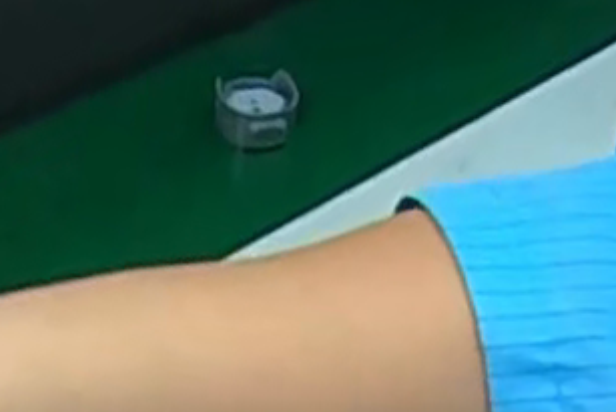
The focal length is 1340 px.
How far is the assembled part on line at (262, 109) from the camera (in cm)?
43.4
